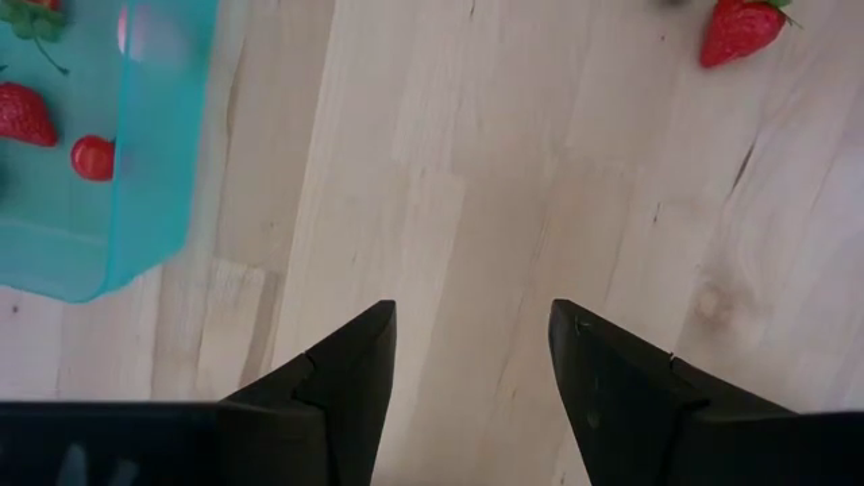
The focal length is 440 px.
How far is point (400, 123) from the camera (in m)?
0.248
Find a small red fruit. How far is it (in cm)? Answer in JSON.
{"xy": [95, 149], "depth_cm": 24.4}
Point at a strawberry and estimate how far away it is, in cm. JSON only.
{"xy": [24, 120], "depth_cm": 24.8}
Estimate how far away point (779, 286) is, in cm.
24.8
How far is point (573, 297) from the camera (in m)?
0.257
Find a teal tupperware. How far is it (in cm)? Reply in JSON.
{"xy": [88, 231], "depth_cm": 27.0}
